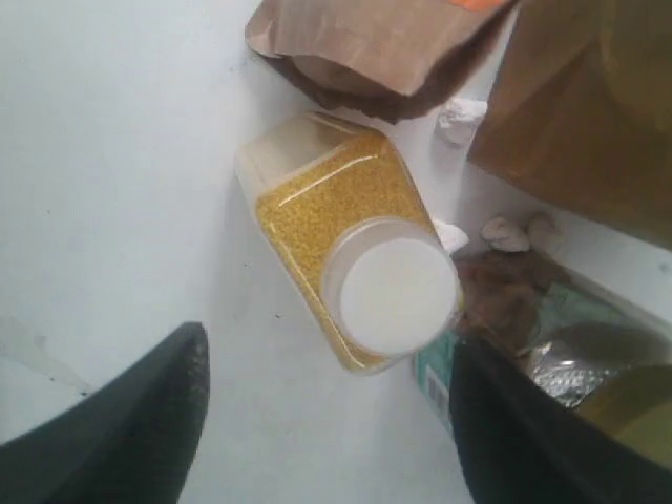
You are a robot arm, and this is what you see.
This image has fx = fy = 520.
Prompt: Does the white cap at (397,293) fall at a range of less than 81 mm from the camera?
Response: no

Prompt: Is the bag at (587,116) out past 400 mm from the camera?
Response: no

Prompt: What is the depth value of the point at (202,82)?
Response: about 270 mm

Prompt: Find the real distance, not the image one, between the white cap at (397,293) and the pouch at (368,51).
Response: about 71 mm

